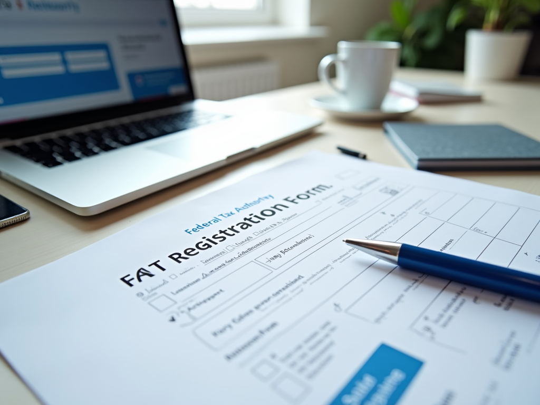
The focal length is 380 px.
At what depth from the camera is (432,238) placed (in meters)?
0.34

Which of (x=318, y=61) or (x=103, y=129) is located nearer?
(x=103, y=129)

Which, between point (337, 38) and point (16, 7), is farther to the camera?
point (337, 38)

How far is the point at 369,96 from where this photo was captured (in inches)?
28.9

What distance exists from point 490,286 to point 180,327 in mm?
214

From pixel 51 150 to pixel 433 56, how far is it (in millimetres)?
1918

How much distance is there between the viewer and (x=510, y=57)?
1124 mm

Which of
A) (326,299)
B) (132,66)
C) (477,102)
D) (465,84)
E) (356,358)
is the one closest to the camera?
(356,358)

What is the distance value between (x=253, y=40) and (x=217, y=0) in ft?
1.08

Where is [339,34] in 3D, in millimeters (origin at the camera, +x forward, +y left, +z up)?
(2133, -390, 938)

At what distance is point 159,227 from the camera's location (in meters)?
0.36

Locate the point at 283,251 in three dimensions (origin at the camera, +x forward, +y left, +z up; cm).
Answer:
(32, -1, -4)

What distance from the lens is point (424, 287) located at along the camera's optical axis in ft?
0.91

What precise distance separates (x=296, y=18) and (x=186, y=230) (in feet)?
6.19

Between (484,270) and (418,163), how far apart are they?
239mm

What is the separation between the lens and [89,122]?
2.01ft

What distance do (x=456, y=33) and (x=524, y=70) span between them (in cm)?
38

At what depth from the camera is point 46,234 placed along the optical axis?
35cm

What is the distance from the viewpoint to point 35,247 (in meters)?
0.33

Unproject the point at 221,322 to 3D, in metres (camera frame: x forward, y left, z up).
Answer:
(0.25, 0.03, -0.08)

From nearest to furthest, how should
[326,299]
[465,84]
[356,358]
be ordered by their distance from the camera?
1. [356,358]
2. [326,299]
3. [465,84]

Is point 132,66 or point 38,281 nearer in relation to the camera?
point 38,281

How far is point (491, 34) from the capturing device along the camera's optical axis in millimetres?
1116
